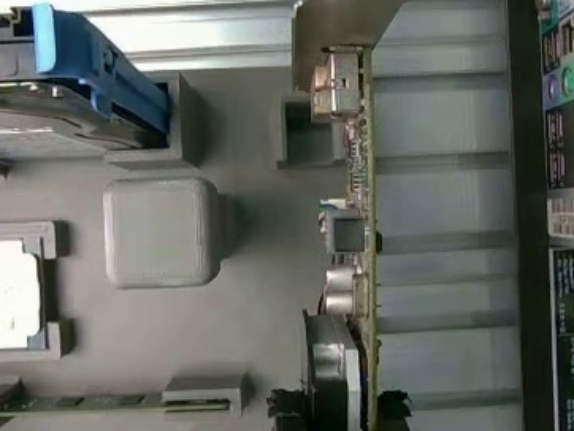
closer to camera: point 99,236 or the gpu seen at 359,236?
The gpu seen at 359,236.
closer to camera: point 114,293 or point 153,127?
Point 153,127.
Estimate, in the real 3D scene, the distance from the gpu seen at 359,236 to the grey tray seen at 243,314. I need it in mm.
164 mm.
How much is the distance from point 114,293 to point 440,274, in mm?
160 mm.
